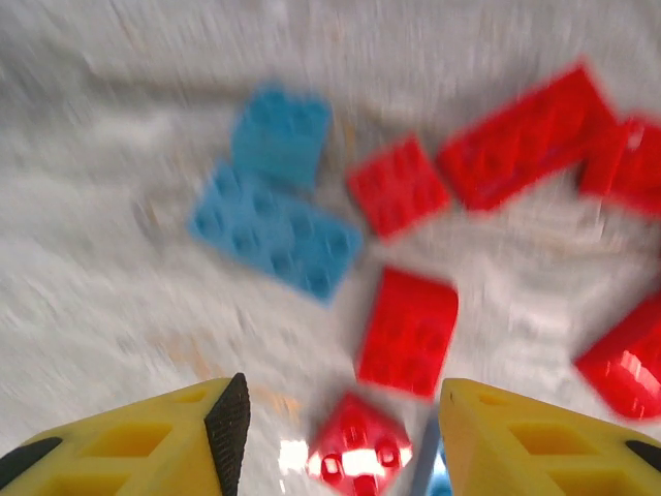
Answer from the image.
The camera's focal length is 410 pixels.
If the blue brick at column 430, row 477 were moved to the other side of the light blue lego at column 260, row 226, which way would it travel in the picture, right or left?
left
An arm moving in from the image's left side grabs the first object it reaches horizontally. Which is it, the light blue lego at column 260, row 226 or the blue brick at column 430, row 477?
the light blue lego
